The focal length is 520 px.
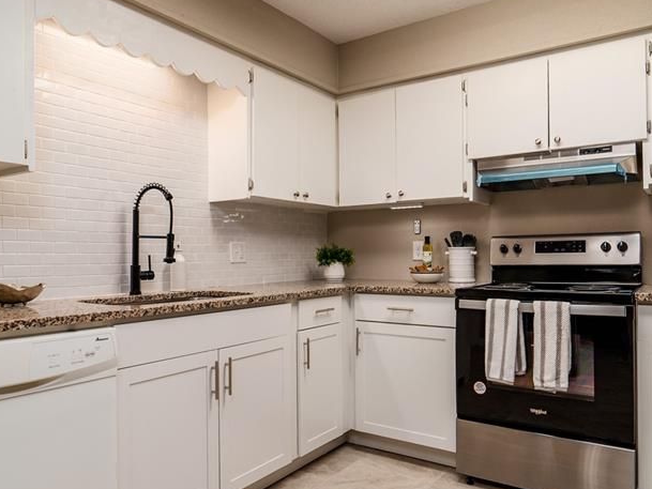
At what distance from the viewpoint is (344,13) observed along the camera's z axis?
313 cm

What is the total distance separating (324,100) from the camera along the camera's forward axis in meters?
3.45

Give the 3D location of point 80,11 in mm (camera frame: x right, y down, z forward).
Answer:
(-936, -891, 2086)

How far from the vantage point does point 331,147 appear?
3472 millimetres

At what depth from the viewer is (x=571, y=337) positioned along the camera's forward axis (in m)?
2.22

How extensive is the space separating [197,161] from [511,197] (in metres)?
1.83

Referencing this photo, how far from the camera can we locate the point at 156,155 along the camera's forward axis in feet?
8.87

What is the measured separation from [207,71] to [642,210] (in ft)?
7.69

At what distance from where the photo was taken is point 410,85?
3223 millimetres

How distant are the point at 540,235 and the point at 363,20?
1659mm

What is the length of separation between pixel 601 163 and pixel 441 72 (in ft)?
3.48

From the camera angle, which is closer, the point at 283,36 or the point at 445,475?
the point at 445,475

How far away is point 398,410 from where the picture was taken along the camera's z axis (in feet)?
9.20

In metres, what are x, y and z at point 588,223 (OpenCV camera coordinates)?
(1.45, -0.12, 2.85)

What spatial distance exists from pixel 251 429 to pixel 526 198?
79.2 inches

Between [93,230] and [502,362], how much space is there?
194 cm

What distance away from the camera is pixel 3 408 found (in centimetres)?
148

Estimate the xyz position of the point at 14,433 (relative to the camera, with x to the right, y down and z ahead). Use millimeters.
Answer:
(-880, 539, 1500)

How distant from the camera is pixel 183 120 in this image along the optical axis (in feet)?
9.44

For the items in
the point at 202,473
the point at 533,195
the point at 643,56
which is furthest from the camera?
the point at 533,195

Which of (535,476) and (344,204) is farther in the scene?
(344,204)

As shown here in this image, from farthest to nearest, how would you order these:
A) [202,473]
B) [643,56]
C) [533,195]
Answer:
1. [533,195]
2. [643,56]
3. [202,473]

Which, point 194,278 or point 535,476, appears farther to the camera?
point 194,278
